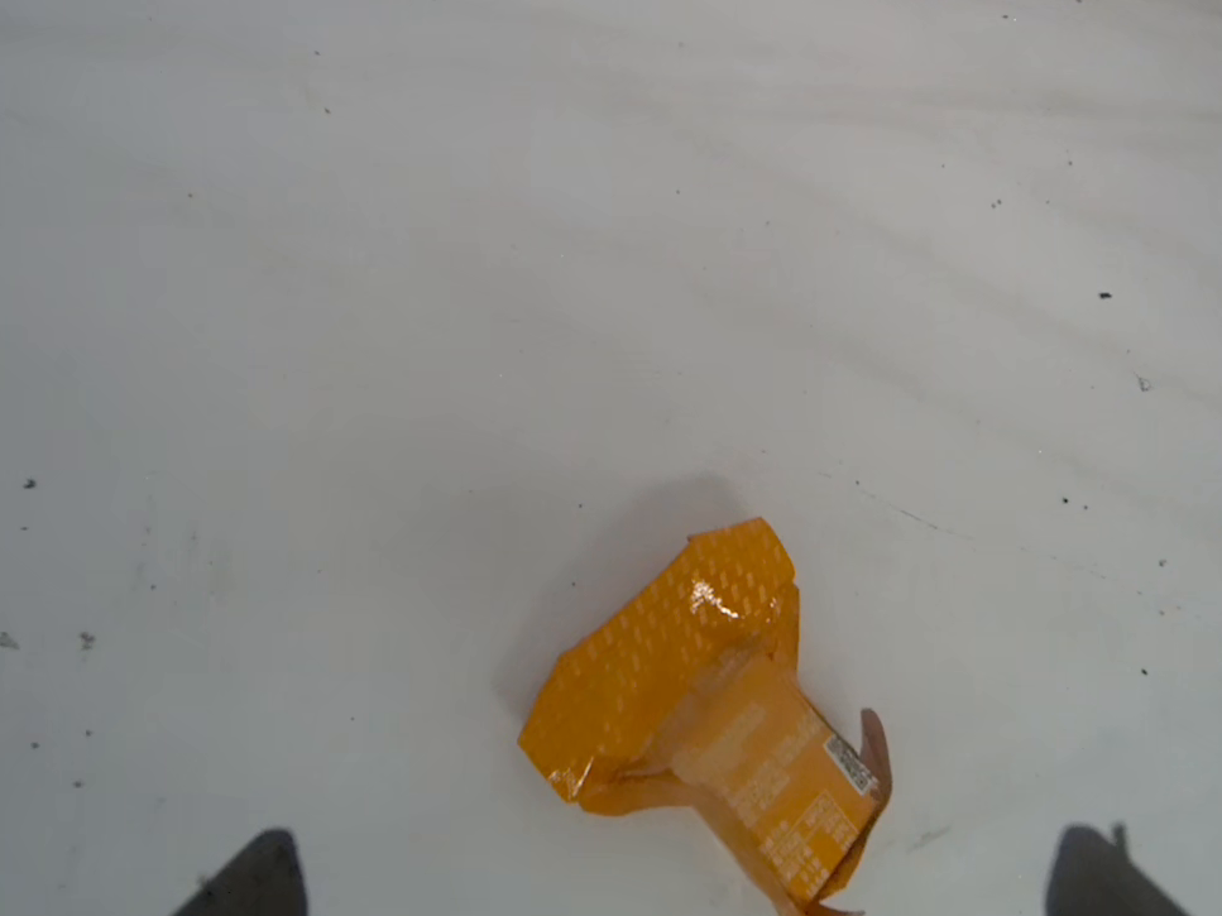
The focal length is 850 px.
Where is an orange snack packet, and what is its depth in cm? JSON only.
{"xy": [671, 711], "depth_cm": 18.5}
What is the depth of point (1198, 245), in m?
0.294
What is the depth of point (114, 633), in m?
0.169
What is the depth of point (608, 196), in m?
0.232
